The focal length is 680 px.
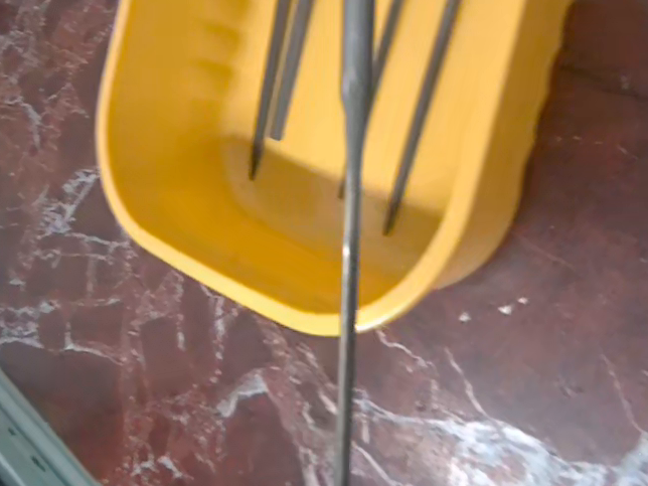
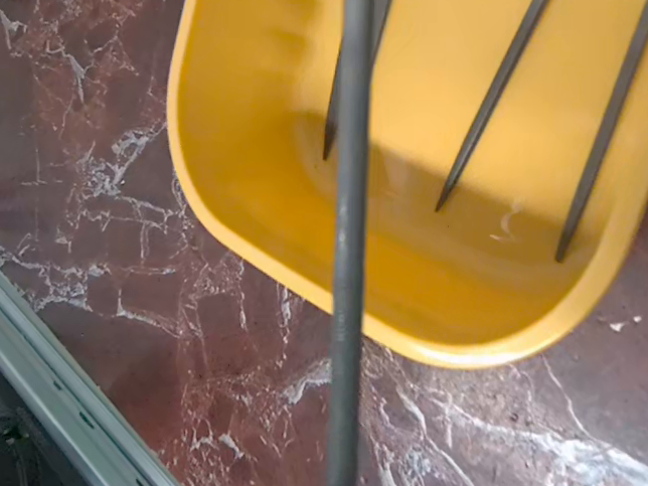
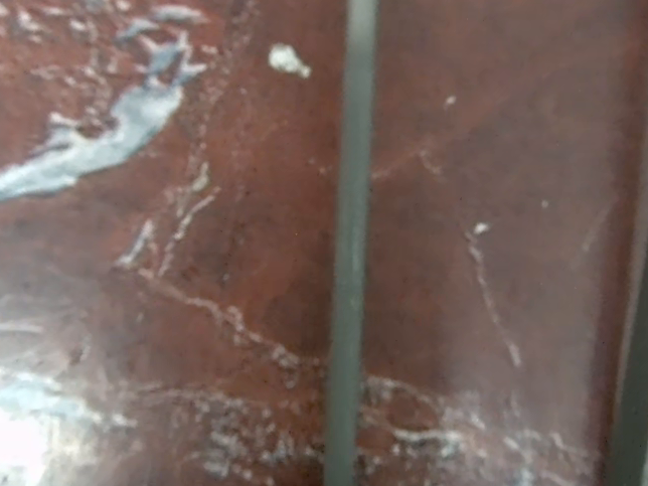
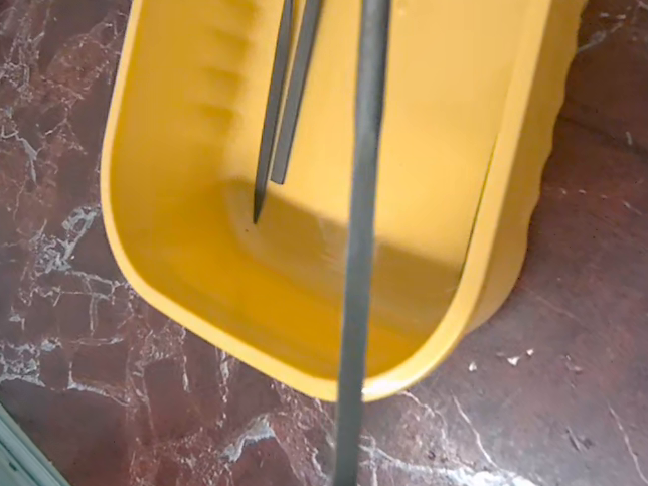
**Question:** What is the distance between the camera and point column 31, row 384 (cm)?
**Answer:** 40.9

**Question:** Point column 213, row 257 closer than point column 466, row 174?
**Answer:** Nope

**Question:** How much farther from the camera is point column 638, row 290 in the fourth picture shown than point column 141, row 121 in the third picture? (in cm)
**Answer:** 12.7

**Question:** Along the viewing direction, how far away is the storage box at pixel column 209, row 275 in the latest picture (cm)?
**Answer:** 27.1

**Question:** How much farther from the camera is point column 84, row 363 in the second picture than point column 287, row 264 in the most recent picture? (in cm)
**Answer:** 10.5

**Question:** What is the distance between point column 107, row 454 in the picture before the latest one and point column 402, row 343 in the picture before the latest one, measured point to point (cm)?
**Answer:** 4.4

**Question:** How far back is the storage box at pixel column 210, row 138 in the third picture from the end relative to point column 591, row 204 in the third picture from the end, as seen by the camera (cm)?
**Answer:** 3.5

